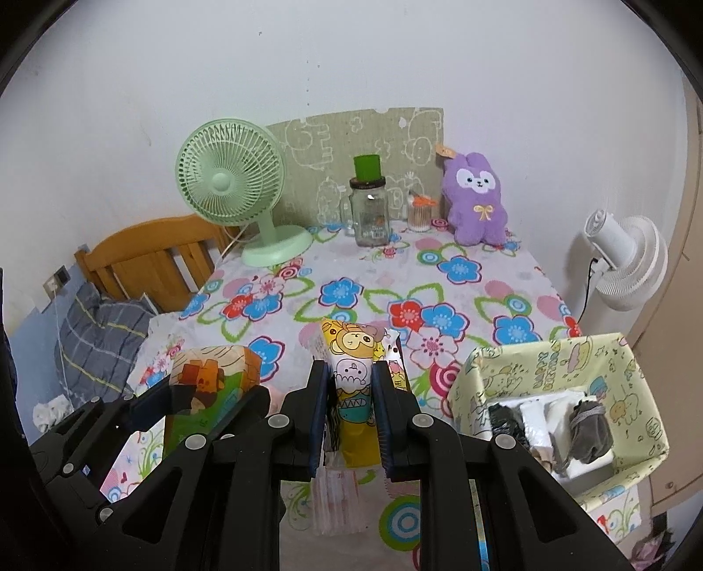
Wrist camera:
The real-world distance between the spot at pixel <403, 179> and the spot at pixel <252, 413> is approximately 61.7 centimeters.
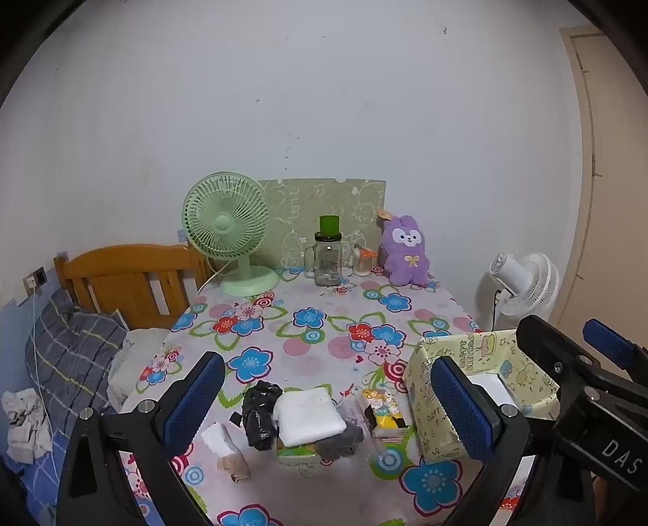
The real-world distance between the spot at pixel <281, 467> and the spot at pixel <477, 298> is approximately 97.8 centimeters.
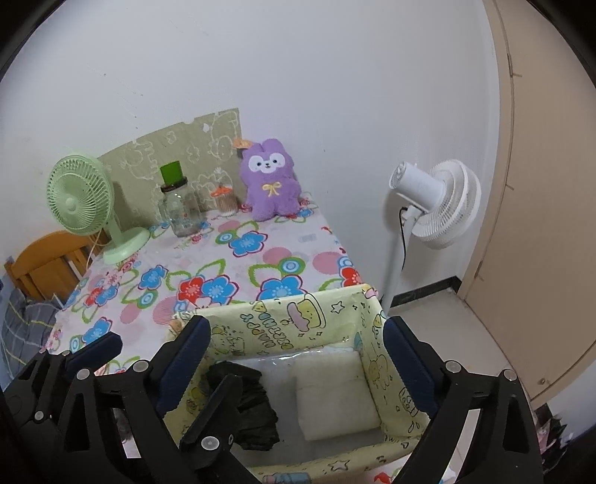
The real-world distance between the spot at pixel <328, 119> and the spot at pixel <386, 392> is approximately 65.4 centimeters.
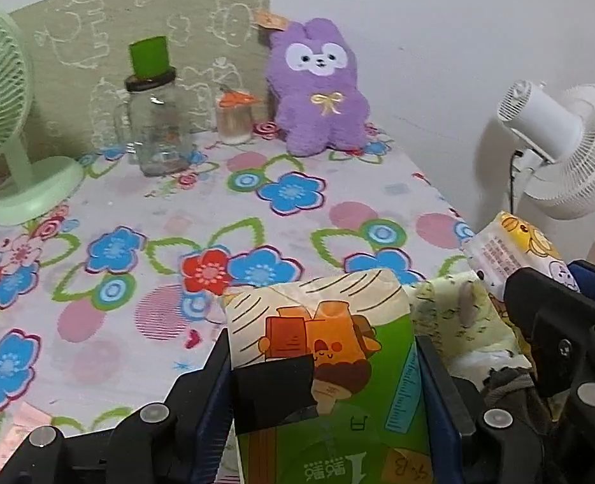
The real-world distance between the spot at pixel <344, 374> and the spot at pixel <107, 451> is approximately 6.2 centimeters.
